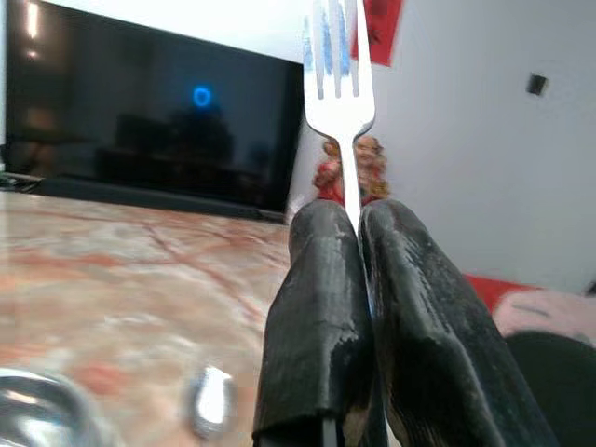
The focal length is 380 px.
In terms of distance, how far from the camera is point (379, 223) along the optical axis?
0.08 metres

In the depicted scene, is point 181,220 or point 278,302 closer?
point 278,302

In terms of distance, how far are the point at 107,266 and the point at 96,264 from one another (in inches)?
0.65

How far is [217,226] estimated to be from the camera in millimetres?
862

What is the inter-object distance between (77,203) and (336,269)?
0.94 meters

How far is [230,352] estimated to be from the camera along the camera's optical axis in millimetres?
395

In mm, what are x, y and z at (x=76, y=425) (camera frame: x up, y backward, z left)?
(-121, -221, 131)

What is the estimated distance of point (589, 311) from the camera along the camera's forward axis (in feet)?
2.81

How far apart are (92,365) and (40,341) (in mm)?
66

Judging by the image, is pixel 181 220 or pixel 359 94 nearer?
pixel 359 94

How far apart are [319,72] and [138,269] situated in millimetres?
500

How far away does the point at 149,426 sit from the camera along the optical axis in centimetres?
28.3

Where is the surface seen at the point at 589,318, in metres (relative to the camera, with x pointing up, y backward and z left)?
(-0.219, -0.833, -0.649)

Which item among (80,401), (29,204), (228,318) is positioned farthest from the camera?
(29,204)

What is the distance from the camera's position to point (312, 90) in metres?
0.13

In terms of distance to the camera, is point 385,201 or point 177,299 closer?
point 385,201

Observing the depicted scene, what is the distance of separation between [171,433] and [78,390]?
80mm

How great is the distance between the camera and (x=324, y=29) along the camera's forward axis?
0.442ft

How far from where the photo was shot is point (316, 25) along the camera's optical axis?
5.36 inches

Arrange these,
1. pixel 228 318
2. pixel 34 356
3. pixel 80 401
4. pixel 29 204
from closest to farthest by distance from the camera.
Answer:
pixel 80 401
pixel 34 356
pixel 228 318
pixel 29 204

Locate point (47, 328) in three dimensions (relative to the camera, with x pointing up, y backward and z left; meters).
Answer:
(-0.109, -0.380, 0.257)

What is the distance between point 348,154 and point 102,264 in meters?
0.53

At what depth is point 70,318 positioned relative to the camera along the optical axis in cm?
40.3
